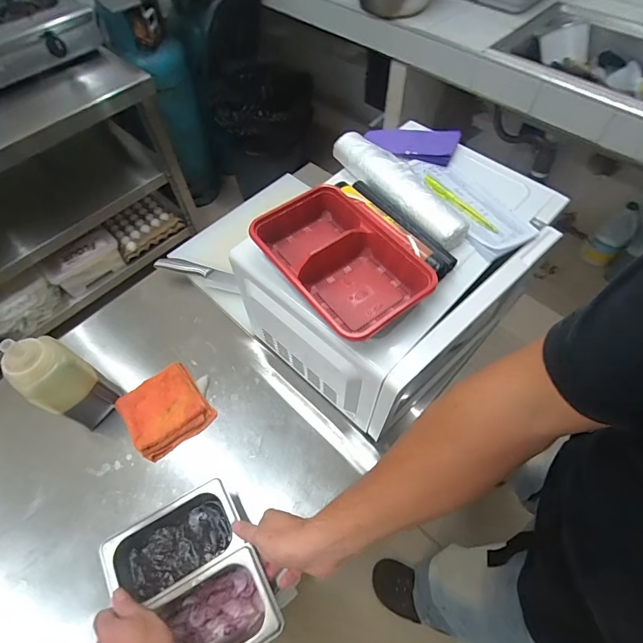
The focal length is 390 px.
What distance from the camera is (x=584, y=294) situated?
1633mm

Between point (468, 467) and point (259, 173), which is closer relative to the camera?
point (468, 467)

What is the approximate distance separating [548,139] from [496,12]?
1.352ft

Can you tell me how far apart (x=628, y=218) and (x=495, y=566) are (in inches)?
59.38

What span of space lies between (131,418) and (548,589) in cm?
60.3

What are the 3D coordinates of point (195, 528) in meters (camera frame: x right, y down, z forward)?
(-0.173, 0.285, 0.543)

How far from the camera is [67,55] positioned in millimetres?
1187

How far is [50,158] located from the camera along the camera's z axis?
5.212ft

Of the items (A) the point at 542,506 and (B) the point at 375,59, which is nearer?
(A) the point at 542,506

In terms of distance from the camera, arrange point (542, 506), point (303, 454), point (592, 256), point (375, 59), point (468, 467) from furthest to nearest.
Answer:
point (592, 256) > point (375, 59) > point (303, 454) > point (542, 506) > point (468, 467)

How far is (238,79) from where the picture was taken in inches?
65.54

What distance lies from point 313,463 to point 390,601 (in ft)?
2.565

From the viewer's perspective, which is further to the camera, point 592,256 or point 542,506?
point 592,256

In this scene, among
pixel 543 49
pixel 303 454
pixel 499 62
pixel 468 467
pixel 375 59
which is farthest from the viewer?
pixel 375 59

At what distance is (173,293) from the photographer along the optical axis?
0.768m

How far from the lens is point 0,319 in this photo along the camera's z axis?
131.4cm

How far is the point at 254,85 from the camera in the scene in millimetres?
1690

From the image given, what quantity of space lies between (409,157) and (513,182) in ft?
0.526

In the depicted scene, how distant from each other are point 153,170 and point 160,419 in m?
1.592

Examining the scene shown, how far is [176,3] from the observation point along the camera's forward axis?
1.426 metres

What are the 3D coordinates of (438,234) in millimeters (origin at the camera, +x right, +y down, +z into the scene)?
(149, -110, 503)

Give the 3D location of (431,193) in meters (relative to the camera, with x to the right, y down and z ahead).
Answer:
(0.151, -0.177, 0.543)

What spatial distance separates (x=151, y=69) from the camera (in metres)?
1.459
